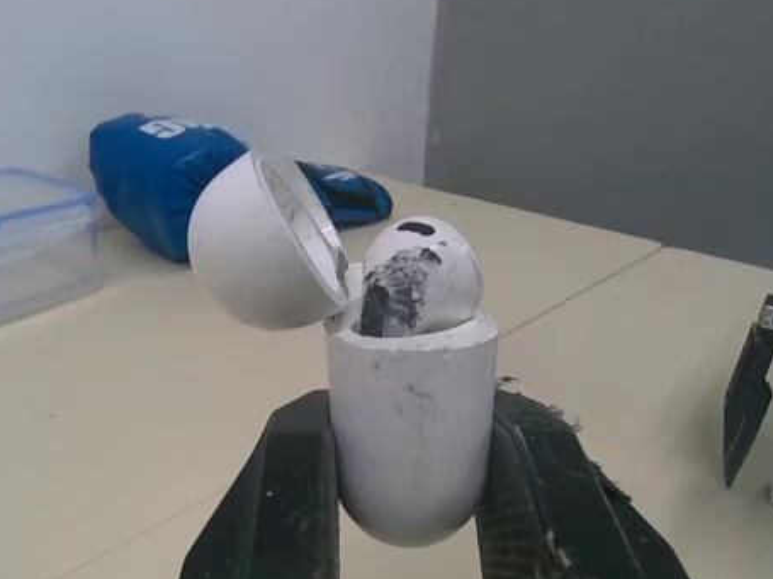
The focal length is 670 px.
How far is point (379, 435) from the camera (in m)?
0.07
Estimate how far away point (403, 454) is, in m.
0.07
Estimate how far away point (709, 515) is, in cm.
29.4
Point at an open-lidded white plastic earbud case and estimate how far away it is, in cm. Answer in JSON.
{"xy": [410, 398], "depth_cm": 7.3}
